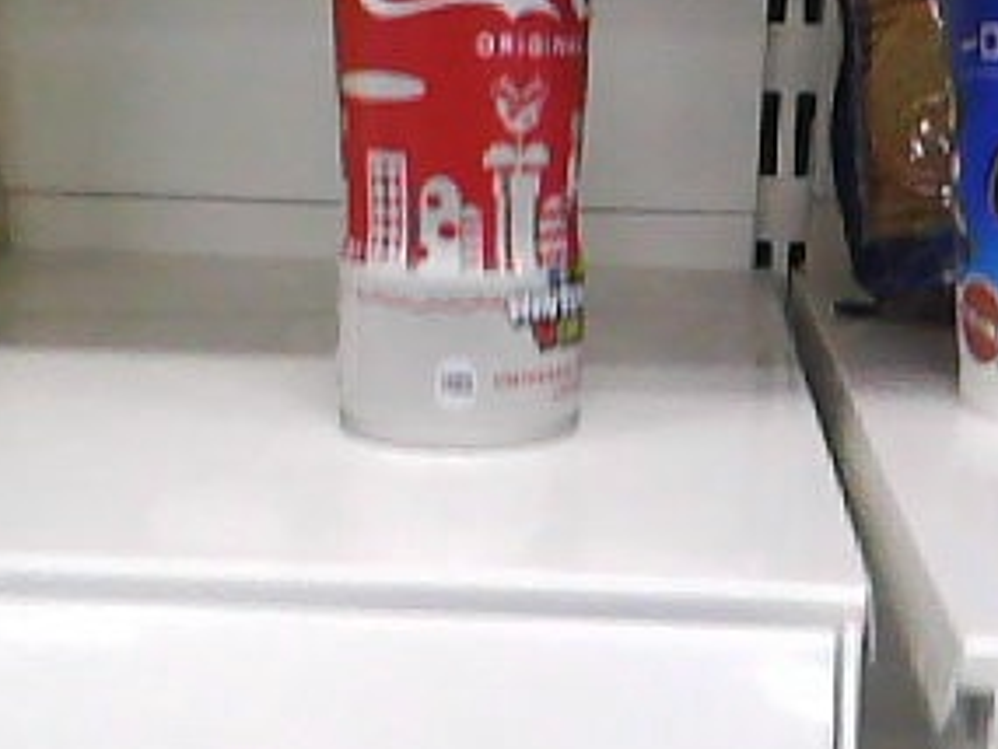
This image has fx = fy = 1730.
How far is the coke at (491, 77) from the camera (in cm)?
34.0
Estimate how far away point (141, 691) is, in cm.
26.9
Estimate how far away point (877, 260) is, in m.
0.49
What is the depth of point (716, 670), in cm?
26.0
